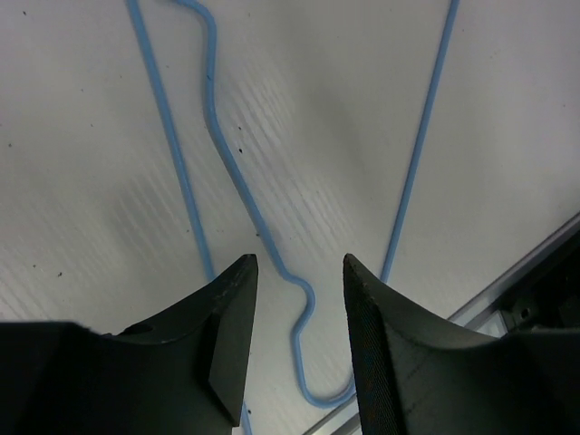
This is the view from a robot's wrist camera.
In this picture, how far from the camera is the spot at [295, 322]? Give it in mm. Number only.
192
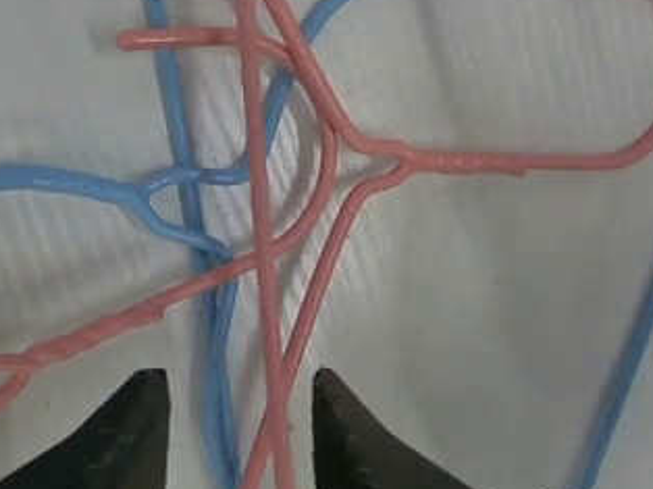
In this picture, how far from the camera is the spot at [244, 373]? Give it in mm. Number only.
202
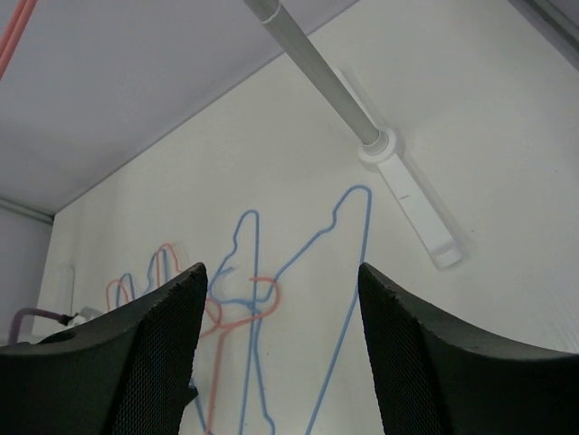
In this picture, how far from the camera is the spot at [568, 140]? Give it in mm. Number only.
373
